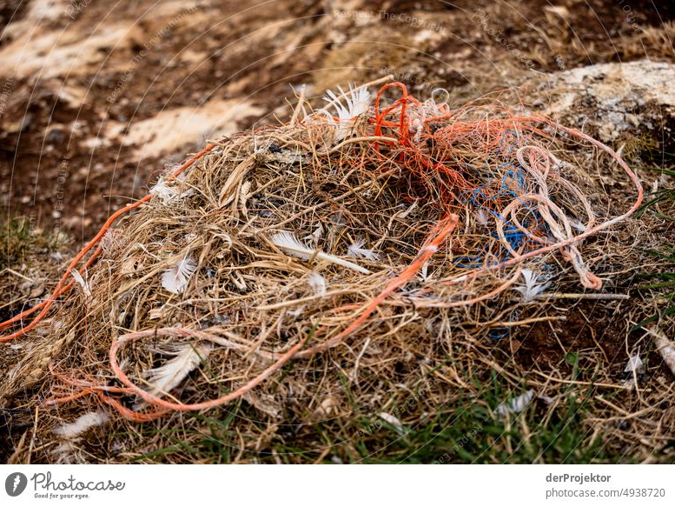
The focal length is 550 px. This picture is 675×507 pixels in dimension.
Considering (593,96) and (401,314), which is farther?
(593,96)

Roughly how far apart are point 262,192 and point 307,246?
35 centimetres

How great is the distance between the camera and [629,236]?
2.53 m

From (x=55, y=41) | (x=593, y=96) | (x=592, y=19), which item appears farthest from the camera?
(x=55, y=41)

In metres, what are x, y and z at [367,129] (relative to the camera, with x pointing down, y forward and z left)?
(-0.62, 2.74, -0.15)

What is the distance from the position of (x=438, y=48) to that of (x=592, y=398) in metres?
2.96

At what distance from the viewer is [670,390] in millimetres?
2024

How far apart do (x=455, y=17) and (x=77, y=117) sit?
10.1ft

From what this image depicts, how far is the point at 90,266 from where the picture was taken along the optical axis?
3018mm

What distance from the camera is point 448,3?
4394mm

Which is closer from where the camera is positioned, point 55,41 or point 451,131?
point 451,131

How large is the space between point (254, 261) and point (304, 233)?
264 millimetres

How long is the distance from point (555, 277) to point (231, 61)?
348 cm

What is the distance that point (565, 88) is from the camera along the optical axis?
3.52 m

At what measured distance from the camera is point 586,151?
312 centimetres

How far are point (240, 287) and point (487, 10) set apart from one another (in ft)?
10.7

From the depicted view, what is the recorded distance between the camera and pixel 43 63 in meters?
4.70

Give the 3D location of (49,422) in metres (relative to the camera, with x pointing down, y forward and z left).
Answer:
(0.71, 2.29, 1.21)

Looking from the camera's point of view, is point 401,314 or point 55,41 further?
point 55,41

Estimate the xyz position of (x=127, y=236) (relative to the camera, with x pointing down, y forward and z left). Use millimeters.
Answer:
(-85, 2689, 1032)

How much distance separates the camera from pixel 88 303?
2.50 metres

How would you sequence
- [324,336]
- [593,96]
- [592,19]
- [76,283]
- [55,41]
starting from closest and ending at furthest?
[324,336]
[76,283]
[593,96]
[592,19]
[55,41]

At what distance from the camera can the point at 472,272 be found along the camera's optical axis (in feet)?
7.37
